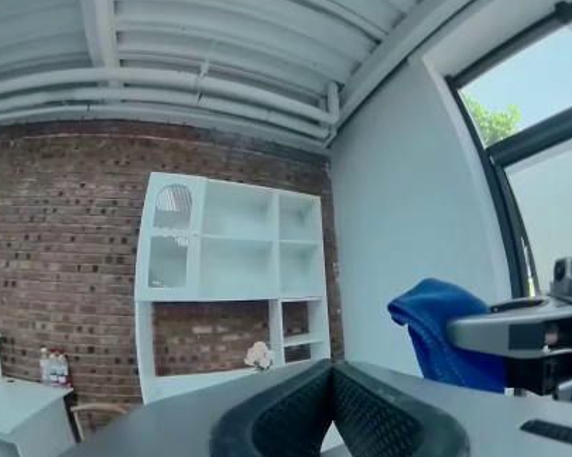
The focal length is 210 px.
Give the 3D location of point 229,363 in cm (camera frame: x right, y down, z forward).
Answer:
(-37.5, 80.9, 115.3)

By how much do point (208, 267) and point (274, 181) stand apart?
2.683 ft

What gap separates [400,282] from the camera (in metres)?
1.066

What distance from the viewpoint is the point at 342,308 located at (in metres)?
1.509

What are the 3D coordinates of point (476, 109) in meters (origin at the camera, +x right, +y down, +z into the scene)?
(1.089, -0.777, 0.903)

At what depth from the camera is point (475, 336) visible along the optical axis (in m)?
0.105

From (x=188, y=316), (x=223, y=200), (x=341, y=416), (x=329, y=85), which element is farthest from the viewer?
(x=329, y=85)

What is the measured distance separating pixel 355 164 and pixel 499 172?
1007 millimetres

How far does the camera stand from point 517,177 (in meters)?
0.699

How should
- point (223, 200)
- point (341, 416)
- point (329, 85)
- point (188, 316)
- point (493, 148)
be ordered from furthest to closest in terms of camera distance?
point (329, 85) → point (223, 200) → point (188, 316) → point (493, 148) → point (341, 416)

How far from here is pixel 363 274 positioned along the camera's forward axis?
135.7cm

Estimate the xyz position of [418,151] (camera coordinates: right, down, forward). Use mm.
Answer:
(735, -466, 1052)

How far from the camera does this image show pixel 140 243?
0.938 m

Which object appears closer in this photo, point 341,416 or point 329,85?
point 341,416

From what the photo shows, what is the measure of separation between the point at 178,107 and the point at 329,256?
154.5 centimetres

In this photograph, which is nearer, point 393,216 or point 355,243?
point 393,216

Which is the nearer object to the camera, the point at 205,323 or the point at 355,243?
the point at 205,323

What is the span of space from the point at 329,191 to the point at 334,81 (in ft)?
3.056

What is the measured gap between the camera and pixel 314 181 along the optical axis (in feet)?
5.913

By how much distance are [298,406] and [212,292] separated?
1238 millimetres

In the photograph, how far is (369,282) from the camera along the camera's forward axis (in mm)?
1294

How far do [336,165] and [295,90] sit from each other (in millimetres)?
723

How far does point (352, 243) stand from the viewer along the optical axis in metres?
1.505
